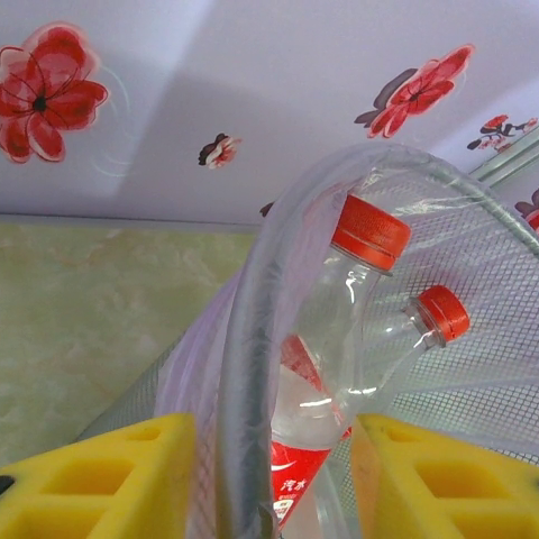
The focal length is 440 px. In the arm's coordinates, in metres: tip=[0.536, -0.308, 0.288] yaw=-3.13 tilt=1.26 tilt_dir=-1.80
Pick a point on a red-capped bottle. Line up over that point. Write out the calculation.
Red-capped bottle: at (358, 281)
Where the gripper would land: (16, 537)
Error right in the picture: about 0.043 m
Error up in the picture: about 0.059 m
Picture right, in the arm's axes = (cos(yaw), sin(yaw)) = (cos(-3.13), sin(-3.13)) = (-1.000, -0.012)
Picture up, in the arm's axes = (-sin(yaw), cos(yaw)) = (0.012, -1.000)
Move = error right * picture right + error up * picture up = 0.043 * (-1.000, -0.012) + 0.059 * (0.012, -1.000) = (-0.042, -0.060) m
Goal = tip + move = (0.536, -0.308) + (-0.042, -0.060) = (0.494, -0.368) m
Length of the move = sqrt((-0.042)^2 + (-0.060)^2) = 0.073 m
Lined up before the move (within 0.02 m)? 0.073 >= 0.02, so no
